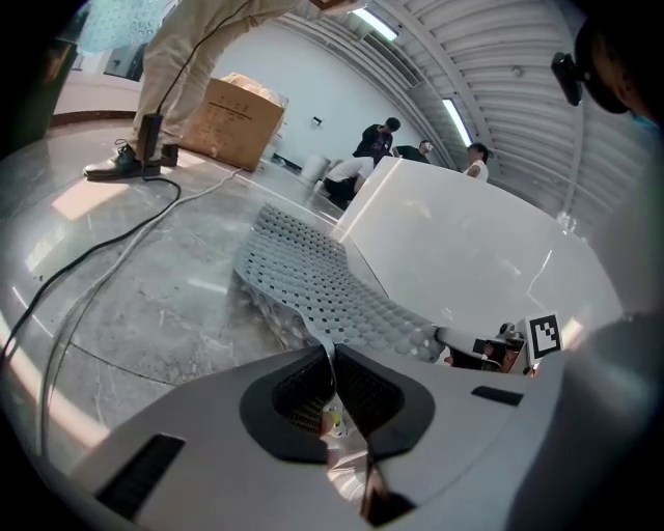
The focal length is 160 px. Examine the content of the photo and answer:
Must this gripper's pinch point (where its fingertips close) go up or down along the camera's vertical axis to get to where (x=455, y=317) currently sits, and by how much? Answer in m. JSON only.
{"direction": "down", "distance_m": 0.099}

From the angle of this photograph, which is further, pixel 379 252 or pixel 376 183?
pixel 376 183

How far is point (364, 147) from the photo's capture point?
6.611 feet

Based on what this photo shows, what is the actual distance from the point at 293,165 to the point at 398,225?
309.8cm

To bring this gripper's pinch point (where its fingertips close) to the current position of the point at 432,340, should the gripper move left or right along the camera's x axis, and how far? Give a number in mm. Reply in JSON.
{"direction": "right", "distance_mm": 158}

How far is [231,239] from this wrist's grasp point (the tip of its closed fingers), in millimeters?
353

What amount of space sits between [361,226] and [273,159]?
9.286ft

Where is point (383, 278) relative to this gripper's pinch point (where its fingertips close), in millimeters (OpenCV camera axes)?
(223, -1, 550)

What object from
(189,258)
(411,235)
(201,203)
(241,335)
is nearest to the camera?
(241,335)

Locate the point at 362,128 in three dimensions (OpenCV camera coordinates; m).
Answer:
(0.682, -2.915, 2.628)

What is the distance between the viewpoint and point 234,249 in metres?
0.32

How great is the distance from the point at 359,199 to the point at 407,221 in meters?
0.47

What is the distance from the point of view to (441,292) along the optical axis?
0.44 meters

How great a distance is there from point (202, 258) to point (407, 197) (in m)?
0.80

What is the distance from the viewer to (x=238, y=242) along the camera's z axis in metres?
0.34

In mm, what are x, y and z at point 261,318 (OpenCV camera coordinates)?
(-112, 87, 240)

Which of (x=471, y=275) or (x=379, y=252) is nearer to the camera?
(x=471, y=275)

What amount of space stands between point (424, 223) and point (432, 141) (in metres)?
4.20

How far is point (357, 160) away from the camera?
154.5 cm

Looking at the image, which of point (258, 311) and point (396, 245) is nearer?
point (258, 311)

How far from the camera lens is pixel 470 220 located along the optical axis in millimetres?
404

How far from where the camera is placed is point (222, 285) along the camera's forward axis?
0.781 feet

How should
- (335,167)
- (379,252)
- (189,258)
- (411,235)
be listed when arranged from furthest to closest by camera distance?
(335,167) → (379,252) → (411,235) → (189,258)

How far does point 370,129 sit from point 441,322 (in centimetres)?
272.8

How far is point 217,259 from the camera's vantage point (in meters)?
0.27

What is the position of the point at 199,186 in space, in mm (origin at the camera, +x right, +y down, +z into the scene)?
(-456, -282, 419)

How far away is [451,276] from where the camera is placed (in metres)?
0.42
